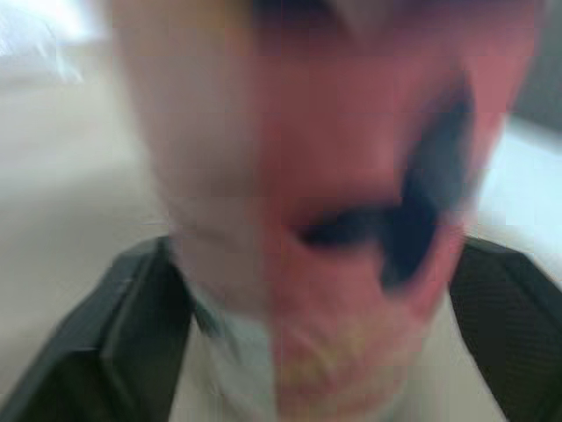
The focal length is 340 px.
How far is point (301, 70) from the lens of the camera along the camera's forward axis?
4.9cm

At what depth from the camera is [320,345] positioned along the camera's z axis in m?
0.058

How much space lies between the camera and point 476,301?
0.074m

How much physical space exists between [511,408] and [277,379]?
0.150ft

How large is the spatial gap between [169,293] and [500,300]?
0.066m

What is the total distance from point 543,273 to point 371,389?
0.041 m

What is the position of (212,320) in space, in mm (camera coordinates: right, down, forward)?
(-14, 22, 69)

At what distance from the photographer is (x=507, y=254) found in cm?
7.1

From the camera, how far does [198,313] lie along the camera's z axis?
0.235 feet

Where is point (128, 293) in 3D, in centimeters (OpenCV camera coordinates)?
(-2.7, 1.4, 6.1)

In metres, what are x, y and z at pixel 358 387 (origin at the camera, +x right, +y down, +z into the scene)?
(0.015, 0.034, 0.066)

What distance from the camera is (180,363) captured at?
0.070 m

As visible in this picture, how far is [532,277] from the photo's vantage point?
6.5cm

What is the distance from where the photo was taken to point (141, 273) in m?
0.065

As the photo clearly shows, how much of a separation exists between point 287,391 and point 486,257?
4.9 centimetres

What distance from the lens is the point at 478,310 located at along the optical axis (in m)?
0.074

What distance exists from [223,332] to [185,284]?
0.014 metres
